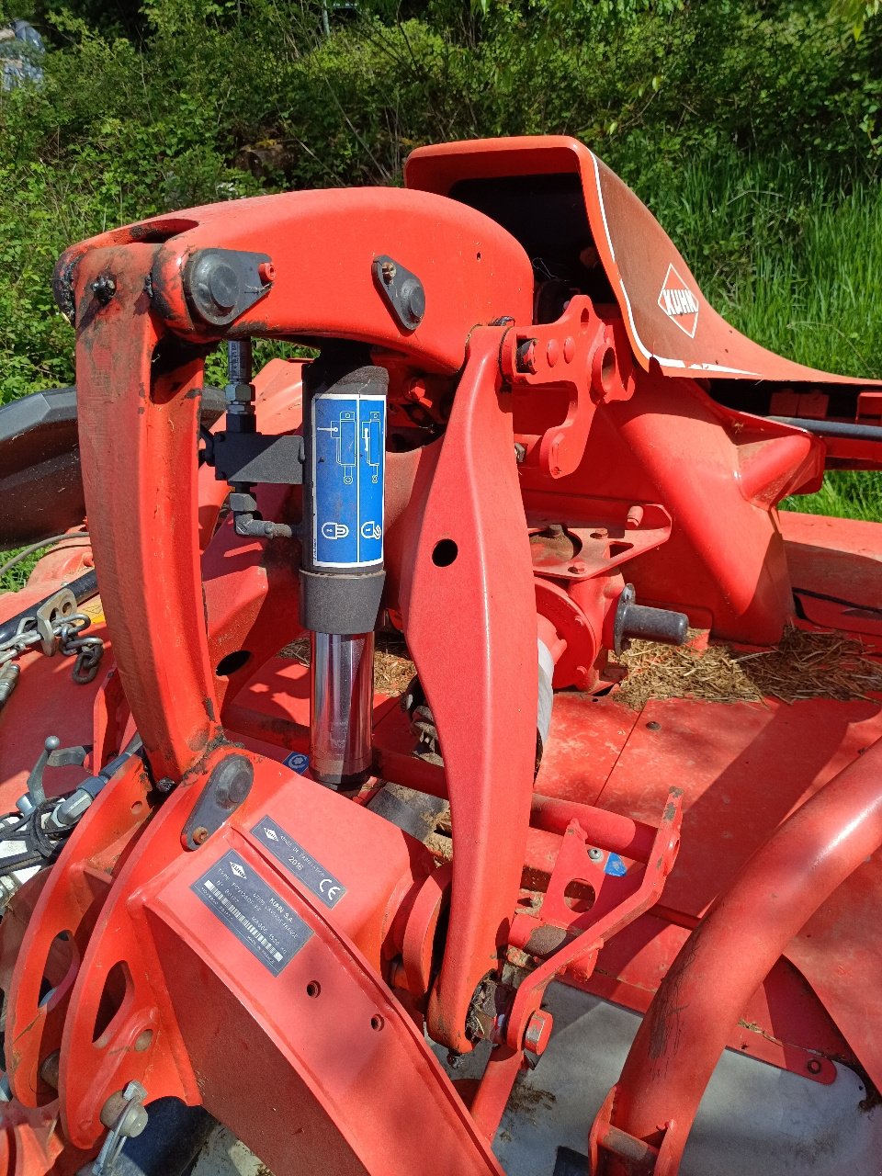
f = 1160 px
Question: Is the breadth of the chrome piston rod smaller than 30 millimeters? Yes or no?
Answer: No

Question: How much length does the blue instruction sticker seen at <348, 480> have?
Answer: About 155 millimeters

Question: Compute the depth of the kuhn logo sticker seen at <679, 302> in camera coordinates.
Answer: About 1657 millimeters

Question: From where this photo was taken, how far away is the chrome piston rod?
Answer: About 1135 millimeters

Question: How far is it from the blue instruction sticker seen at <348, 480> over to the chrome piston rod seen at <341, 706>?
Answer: About 231 millimeters

